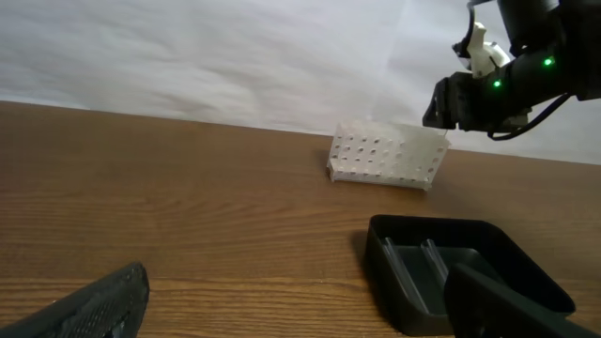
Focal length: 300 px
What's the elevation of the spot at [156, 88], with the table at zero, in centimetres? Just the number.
5.6

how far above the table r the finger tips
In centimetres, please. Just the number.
17.7

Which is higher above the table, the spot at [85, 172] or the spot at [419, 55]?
spot at [419, 55]

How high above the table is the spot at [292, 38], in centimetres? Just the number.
18.3

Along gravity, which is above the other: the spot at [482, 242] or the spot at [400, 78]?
spot at [400, 78]

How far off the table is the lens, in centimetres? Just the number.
25.5

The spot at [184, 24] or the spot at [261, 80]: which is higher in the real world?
spot at [184, 24]

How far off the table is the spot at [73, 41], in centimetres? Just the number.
12.0

